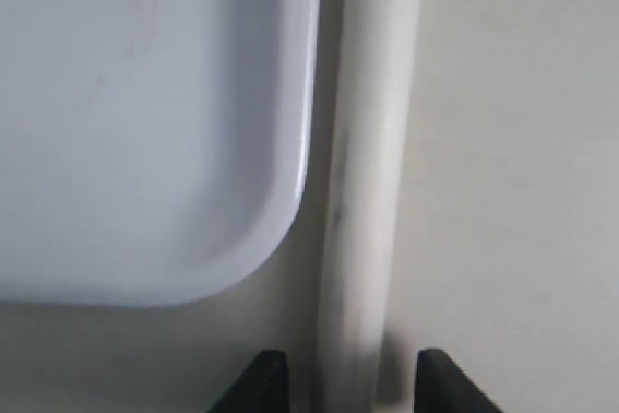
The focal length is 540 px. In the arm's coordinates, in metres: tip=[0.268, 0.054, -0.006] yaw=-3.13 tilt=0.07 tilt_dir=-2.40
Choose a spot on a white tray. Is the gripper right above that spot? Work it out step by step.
White tray: pixel (156, 115)
Spot straight below the gripper: (354, 393)
Gap right in the picture ~ -0.040 m
Gap up in the picture ~ 0.059 m
Picture right, in the arm's axes = (cos(yaw), sin(yaw)) = (cos(-3.13), sin(-3.13)) = (-1.000, -0.012)
Picture up, in the arm's axes = (-sin(yaw), cos(yaw)) = (0.012, -1.000)
Move = gap right * picture right + gap up * picture up = -0.040 * (-1.000, -0.012) + 0.059 * (0.012, -1.000) = (0.041, -0.059) m
New position = tip + move = (0.268, 0.054) + (0.041, -0.059) = (0.309, -0.005) m
Distance to move = sqrt(0.041**2 + (-0.059)**2) = 0.072 m
Lined up (within 0.02 m)? 0.072 >= 0.02, so no
